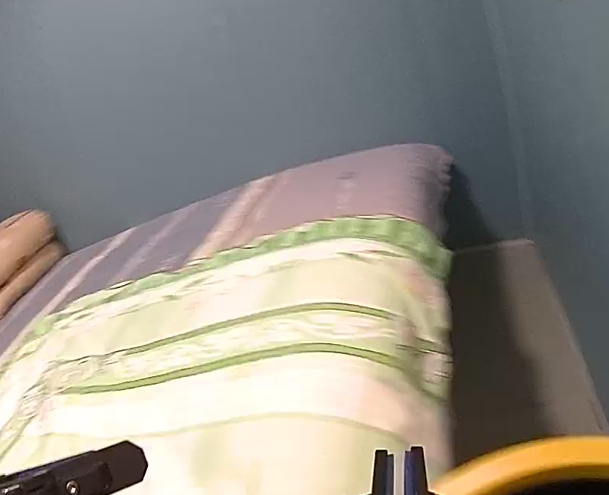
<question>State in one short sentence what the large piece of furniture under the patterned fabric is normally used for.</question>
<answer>It is normally used for sleeping or resting on.</answer>
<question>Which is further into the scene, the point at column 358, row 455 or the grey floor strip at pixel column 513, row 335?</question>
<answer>grey floor strip at pixel column 513, row 335</answer>
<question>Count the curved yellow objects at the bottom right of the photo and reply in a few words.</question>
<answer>One curved yellow object.</answer>
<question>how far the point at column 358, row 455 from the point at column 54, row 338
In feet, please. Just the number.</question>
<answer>2.8</answer>
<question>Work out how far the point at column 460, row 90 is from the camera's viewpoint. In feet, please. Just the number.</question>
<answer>4.9</answer>
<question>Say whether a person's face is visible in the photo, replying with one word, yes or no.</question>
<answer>No</answer>
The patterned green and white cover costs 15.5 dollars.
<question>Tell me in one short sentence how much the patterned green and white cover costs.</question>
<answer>The patterned green and white cover costs 15.5 dollars.</answer>
